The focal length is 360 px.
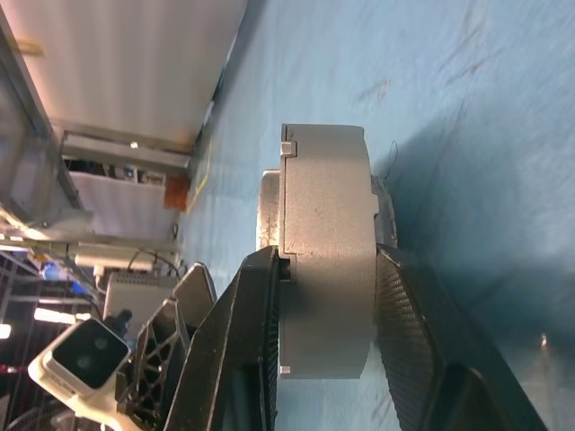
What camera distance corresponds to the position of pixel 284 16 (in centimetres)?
38.2

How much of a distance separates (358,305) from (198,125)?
3.033 ft

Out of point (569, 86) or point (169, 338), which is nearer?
point (569, 86)

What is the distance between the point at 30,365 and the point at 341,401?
0.646ft

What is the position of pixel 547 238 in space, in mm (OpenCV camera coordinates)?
(71, 6, 93)

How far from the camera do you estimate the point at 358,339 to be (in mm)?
94

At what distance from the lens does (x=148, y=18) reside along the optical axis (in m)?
0.675

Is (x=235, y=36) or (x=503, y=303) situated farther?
(x=235, y=36)

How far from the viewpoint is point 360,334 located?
0.304 feet

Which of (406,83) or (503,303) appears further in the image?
(406,83)

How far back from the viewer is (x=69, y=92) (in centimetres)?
84.4

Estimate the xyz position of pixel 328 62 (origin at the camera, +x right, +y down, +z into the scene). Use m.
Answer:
(0.032, -0.109, 0.250)

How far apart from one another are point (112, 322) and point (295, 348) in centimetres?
21.7

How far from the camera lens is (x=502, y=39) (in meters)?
0.117

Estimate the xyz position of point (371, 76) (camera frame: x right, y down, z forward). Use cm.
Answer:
(4.8, -7.6, 19.2)

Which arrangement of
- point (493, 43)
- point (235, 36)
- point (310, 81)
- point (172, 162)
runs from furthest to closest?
1. point (172, 162)
2. point (235, 36)
3. point (310, 81)
4. point (493, 43)

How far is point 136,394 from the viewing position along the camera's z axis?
0.220 metres

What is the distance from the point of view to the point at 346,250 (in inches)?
3.47

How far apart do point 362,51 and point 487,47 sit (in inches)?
3.70

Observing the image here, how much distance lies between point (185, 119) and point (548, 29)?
0.908 meters

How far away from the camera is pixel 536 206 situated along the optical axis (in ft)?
0.318

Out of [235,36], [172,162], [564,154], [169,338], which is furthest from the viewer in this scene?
[172,162]

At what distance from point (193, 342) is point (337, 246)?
0.041 m
